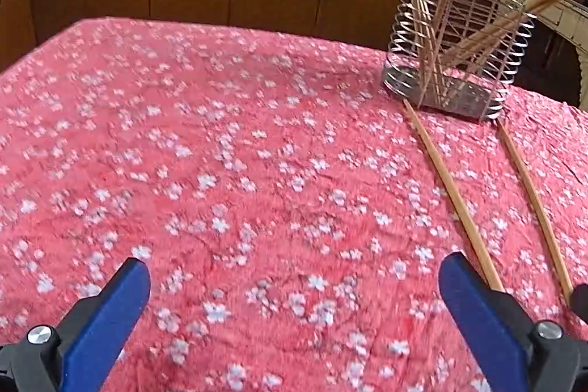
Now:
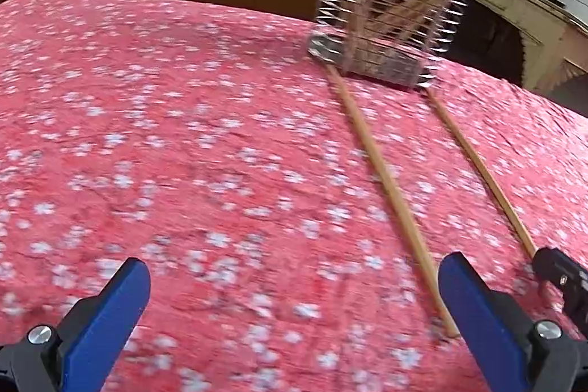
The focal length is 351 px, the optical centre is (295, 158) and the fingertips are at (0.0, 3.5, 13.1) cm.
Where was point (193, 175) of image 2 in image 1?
[288, 219]
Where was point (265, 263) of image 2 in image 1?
[359, 304]
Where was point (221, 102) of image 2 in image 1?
[306, 142]
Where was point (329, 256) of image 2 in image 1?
[417, 295]
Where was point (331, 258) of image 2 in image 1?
[419, 297]
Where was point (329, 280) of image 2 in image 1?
[418, 318]
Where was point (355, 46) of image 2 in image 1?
[427, 79]
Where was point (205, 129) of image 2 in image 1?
[294, 170]
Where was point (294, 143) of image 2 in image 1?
[380, 183]
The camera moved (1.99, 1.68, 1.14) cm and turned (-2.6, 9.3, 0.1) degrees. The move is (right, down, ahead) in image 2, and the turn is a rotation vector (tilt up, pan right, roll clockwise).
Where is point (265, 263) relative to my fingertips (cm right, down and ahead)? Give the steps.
In image 1: (359, 304)
Lens distortion: too large to triangulate
Estimated depth ≈ 15.9 cm
Right of the camera = (x - centre x) × depth / focal length = (265 - 295) × 15.9 / 351 = -1.4 cm
Down from the camera = (y - centre y) × depth / focal length = (263 - 158) × 15.9 / 351 = 4.8 cm
From the fingertips = (right, down, depth) - fingertips = (-1.4, 4.8, 15.9) - (0.0, 3.5, 13.1) = (-1.4, 1.3, 2.8) cm
Would the fingertips close on that exact spot? no
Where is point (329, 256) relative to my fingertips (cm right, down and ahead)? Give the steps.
In image 1: (417, 295)
Lens distortion: too large to triangulate
Estimated depth ≈ 17.1 cm
Right of the camera = (x - centre x) × depth / focal length = (329 - 295) × 17.1 / 351 = 1.7 cm
Down from the camera = (y - centre y) × depth / focal length = (256 - 158) × 17.1 / 351 = 4.8 cm
From the fingertips = (right, down, depth) - fingertips = (1.7, 4.8, 17.1) - (0.0, 3.5, 13.1) = (1.7, 1.3, 4.0) cm
Would the fingertips close on that exact spot? no
